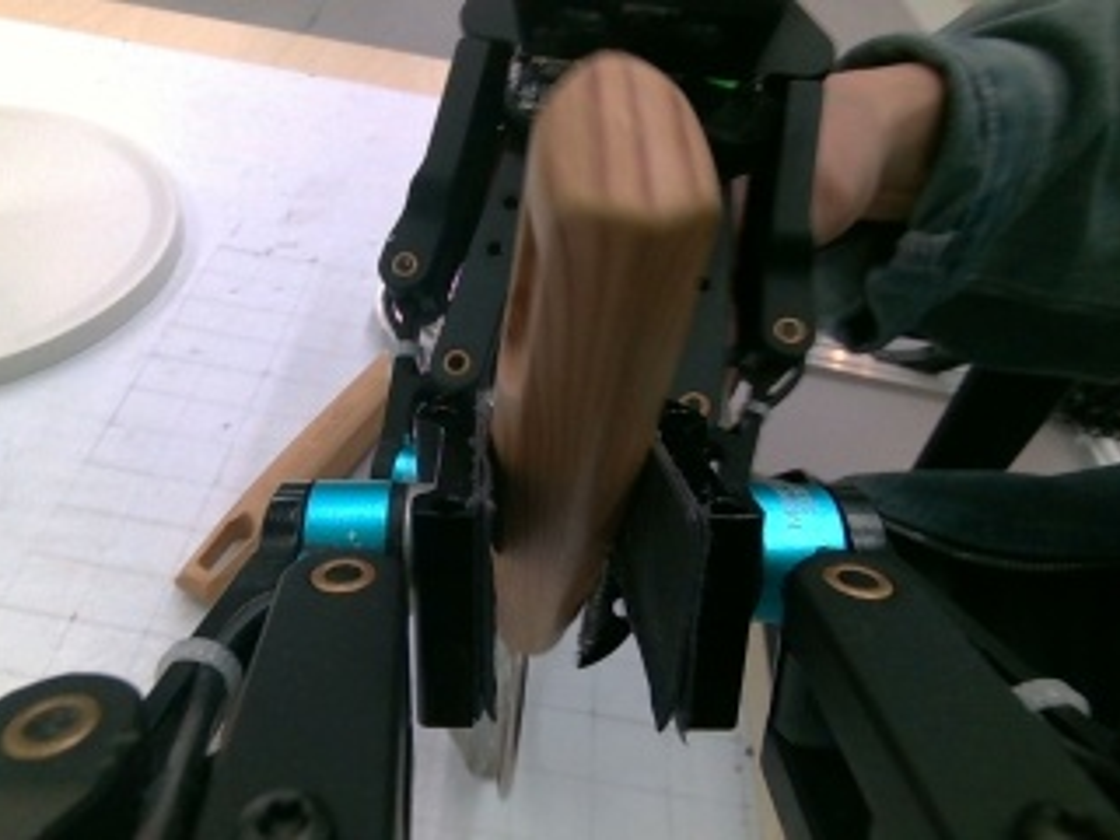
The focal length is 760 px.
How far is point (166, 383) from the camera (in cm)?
30.5
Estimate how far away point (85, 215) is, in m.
0.350
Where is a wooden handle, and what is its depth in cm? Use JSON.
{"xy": [621, 208], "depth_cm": 6.0}
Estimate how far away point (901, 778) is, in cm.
5.1
